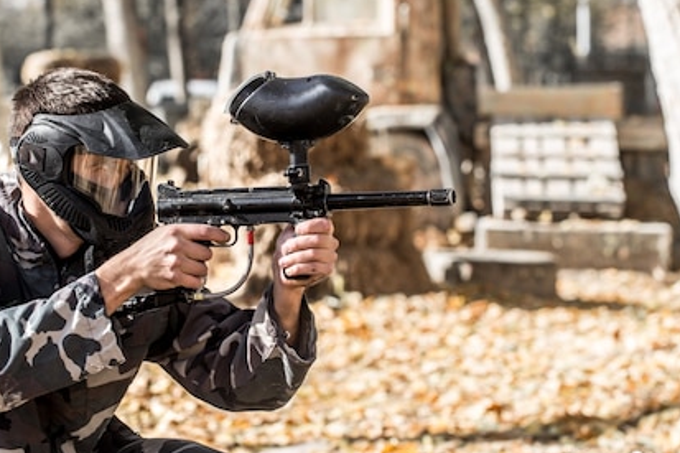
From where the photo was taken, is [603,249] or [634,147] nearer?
[603,249]

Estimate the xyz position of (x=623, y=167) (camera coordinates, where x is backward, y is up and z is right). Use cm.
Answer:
(-1318, 59, 281)

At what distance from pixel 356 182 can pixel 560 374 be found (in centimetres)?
243

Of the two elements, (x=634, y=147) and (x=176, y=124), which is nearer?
(x=634, y=147)

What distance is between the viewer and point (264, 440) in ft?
20.0

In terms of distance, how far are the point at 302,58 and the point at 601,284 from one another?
4121mm

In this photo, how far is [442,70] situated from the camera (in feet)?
45.0

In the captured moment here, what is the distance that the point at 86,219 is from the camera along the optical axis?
2.97 m

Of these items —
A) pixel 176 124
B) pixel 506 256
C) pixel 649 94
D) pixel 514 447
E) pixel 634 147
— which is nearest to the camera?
pixel 514 447

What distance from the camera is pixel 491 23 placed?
2091 cm

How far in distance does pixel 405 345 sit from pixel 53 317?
5.35m

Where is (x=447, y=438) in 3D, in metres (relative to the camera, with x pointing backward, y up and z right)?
(-6.01, -0.96, 0.48)

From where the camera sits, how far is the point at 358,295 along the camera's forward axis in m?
8.90

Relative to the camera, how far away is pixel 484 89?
46.5 feet

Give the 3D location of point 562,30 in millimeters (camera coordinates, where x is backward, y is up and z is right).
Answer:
(-38586, 5715, 6481)

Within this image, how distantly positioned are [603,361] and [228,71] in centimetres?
672

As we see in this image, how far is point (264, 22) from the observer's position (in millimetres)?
13203

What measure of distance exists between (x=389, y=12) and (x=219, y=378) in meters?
10.3

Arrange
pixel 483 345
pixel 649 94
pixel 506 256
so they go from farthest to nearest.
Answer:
pixel 649 94
pixel 506 256
pixel 483 345

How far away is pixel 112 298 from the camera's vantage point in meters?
2.77

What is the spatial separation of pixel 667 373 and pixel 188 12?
101 feet

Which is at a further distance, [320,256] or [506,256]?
[506,256]

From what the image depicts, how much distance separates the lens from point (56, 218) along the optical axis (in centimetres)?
300
